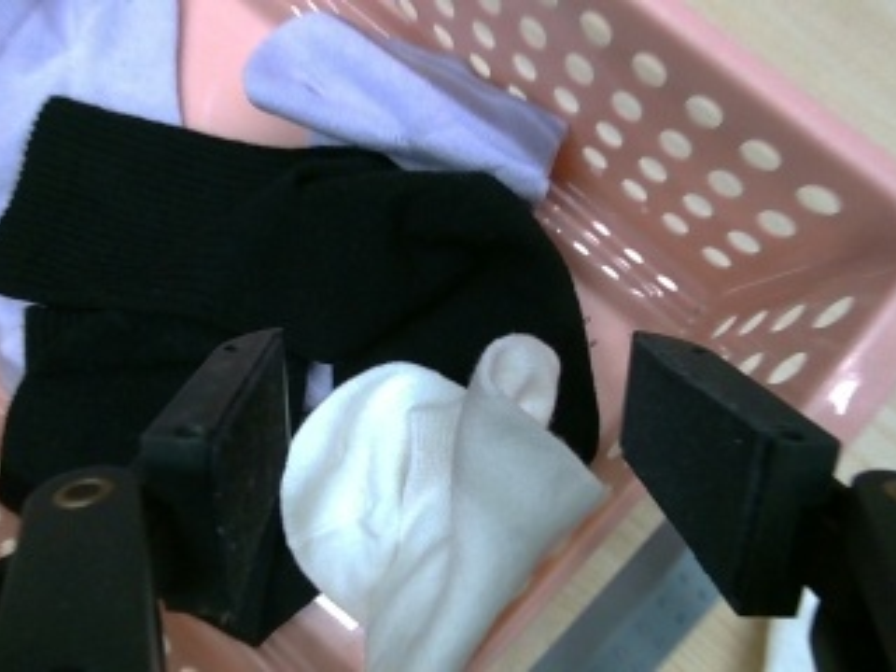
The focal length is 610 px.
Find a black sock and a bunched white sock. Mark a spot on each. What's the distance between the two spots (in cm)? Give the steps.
Black sock: pixel (273, 253), depth ≈ 17.3 cm
Bunched white sock: pixel (427, 491), depth ≈ 16.5 cm
Difference across the image ≈ 7.9 cm
Depth difference = 17.3 - 16.5 = 0.8 cm
Total distance = √(difference across the image² + depth difference²) = √(7.9² + 0.8²) = 7.9 cm
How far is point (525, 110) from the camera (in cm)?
17.5
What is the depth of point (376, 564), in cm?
17.3
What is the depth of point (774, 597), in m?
0.07
